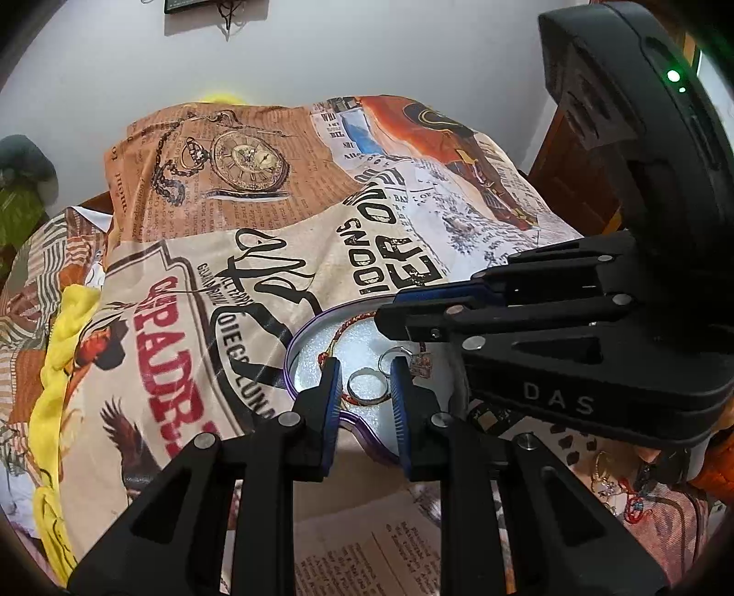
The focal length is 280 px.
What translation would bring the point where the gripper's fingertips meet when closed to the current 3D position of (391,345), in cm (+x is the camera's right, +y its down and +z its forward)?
(1.4, -0.6, 3.0)

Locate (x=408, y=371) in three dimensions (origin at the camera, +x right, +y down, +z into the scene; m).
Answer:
(0.016, 0.030, 0.108)

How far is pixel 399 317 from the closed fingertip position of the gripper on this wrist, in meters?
0.03

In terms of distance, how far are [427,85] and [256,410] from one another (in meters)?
1.54

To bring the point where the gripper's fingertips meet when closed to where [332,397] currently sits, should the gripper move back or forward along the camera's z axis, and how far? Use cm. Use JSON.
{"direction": "back", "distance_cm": 3.7}

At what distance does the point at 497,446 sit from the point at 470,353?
3.0 centimetres

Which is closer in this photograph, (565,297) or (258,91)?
(565,297)

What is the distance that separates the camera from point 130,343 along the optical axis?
13.7 cm

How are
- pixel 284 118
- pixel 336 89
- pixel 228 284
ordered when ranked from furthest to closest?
pixel 336 89 > pixel 284 118 > pixel 228 284

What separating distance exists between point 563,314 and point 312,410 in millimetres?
84

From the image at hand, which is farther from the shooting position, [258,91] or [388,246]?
[258,91]

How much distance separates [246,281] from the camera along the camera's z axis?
8.92 inches

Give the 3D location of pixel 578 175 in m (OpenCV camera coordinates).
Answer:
(1.416, -0.807, 1.377)

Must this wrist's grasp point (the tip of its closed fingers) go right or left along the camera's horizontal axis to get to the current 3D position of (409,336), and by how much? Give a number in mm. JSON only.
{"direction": "right", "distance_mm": 19}

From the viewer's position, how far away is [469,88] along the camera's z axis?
1192 mm

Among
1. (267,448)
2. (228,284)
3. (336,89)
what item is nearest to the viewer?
(267,448)

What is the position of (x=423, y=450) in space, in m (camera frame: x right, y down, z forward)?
(0.015, 0.043, 0.069)

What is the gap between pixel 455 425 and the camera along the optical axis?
2.87 inches

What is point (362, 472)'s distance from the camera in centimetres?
13.6

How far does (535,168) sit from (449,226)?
208.4 cm

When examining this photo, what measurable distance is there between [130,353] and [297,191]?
322 millimetres

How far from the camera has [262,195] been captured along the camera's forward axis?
1.170ft

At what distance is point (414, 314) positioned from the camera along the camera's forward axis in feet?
0.41

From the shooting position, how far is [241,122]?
0.39 metres

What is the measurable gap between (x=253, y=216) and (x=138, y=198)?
0.17 m

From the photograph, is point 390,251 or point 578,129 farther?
point 390,251

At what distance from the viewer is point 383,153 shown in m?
0.48
